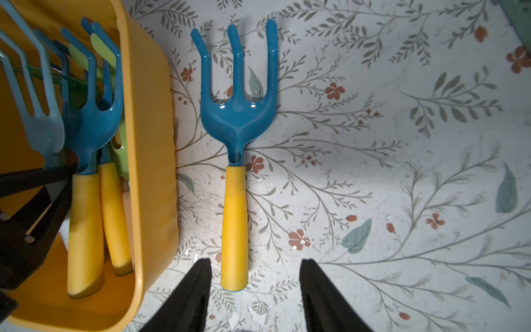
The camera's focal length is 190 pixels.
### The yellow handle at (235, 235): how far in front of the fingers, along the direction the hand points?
approximately 58 millimeters

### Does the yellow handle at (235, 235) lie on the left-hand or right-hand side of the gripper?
left

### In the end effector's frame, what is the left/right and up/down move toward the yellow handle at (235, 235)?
21 millimeters to the left, then 39 millimeters down

